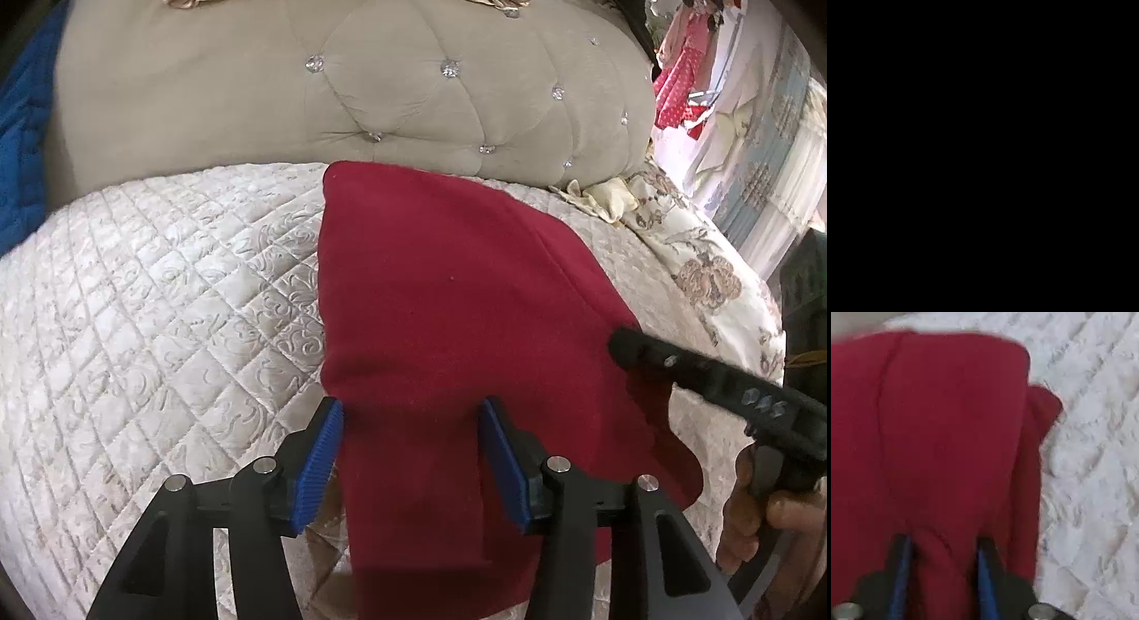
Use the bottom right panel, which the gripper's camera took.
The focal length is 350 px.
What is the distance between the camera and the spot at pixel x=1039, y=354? roughly 24.3 cm
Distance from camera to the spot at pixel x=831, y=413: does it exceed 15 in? no
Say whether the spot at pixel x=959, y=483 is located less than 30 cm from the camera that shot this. yes
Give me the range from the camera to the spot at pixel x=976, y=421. roughly 14.6 cm
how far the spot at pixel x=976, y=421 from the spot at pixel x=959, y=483 roughly 3.0 cm
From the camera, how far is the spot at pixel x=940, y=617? roughly 10.6 cm
